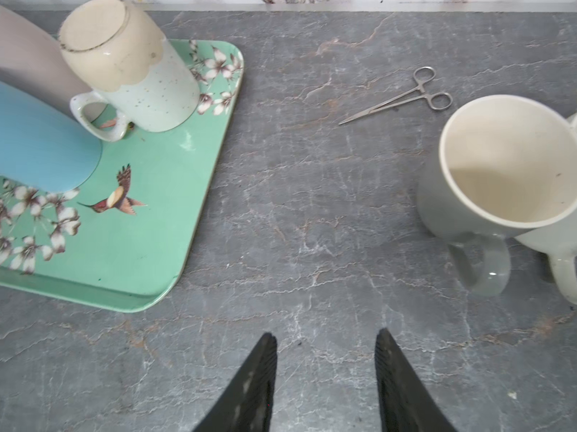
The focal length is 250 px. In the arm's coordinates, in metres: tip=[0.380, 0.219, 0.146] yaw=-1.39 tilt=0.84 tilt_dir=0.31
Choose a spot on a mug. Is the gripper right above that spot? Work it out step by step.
Mug: pixel (507, 173)
Where the gripper would land: (341, 323)
Offset right in the image ≈ 0.137 m
Offset up in the image ≈ 0.106 m
Image right, in the arm's axes = (cos(yaw), sin(yaw)) = (cos(-1.39), sin(-1.39)) = (0.180, -0.984)
Image up, in the arm's axes = (-sin(yaw), cos(yaw)) = (0.984, 0.180)
Move = offset right × image right + offset up × image up = 0.137 × (0.180, -0.984) + 0.106 × (0.984, 0.180) = (0.129, -0.116) m
Goal = tip + move = (0.380, 0.219) + (0.129, -0.116) = (0.509, 0.103) m
Distance to move = √(0.129² + (-0.116)²) = 0.173 m
Lined up (within 0.02 m)? 0.173 ≥ 0.02, so no
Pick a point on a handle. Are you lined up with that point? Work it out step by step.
Handle: pixel (487, 281)
Where the gripper would land: (341, 323)
Offset right in the image ≈ 0.090 m
Offset up in the image ≈ 0.025 m
Image right, in the arm's axes = (cos(yaw), sin(yaw)) = (cos(-1.39), sin(-1.39)) = (0.180, -0.984)
Image up, in the arm's axes = (-sin(yaw), cos(yaw)) = (0.984, 0.180)
Move = offset right × image right + offset up × image up = 0.090 × (0.180, -0.984) + 0.025 × (0.984, 0.180) = (0.041, -0.084) m
Goal = tip + move = (0.380, 0.219) + (0.041, -0.084) = (0.421, 0.135) m
Distance to move = √(0.041² + (-0.084)²) = 0.093 m
Lined up (within 0.02 m)? 0.093 ≥ 0.02, so no
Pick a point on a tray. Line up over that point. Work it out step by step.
Tray: pixel (96, 254)
Where the gripper would land: (341, 323)
Offset right in the image ≈ -0.257 m
Offset up in the image ≈ 0.063 m
Image right, in the arm's axes = (cos(yaw), sin(yaw)) = (cos(-1.39), sin(-1.39)) = (0.180, -0.984)
Image up, in the arm's axes = (-sin(yaw), cos(yaw)) = (0.984, 0.180)
Move = offset right × image right + offset up × image up = -0.257 × (0.180, -0.984) + 0.063 × (0.984, 0.180) = (0.016, 0.264) m
Goal = tip + move = (0.380, 0.219) + (0.016, 0.264) = (0.396, 0.483) m
Distance to move = √(0.016² + 0.264²) = 0.264 m
Lined up to begin with (within 0.02 m)? 0.264 ≥ 0.02, so no
